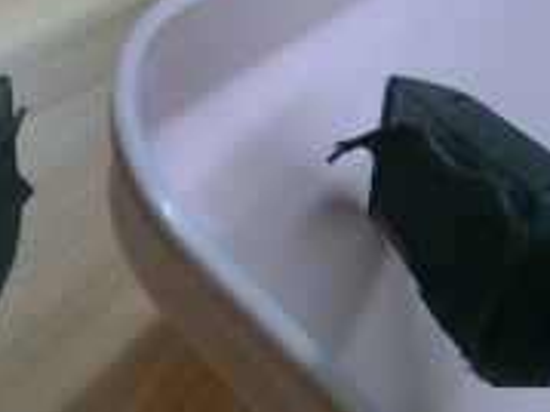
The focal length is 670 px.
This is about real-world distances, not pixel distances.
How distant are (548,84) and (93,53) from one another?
0.415ft

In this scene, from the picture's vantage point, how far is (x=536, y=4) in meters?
0.20

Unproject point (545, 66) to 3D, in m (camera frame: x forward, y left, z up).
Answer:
(0.192, -0.071, 0.038)

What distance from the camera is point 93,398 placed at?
15.7 centimetres

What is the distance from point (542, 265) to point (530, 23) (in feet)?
0.45

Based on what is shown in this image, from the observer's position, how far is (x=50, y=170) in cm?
17.3

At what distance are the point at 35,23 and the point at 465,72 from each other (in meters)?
0.12

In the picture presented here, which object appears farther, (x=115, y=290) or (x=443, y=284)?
(x=115, y=290)

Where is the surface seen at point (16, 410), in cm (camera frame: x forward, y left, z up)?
(14.6, 5.8, -4.6)

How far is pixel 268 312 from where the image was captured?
77 mm

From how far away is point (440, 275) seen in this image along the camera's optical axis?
97mm

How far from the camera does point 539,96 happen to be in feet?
0.61

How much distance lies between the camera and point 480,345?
9.0 centimetres

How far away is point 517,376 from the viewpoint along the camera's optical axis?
9.1 centimetres

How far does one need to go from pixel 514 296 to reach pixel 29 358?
0.11 m

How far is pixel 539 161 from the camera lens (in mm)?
87

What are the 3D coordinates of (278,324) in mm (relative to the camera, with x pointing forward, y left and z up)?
(77, 0, -13)

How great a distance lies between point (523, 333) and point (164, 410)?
0.10 meters

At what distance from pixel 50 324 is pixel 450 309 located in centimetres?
10.0
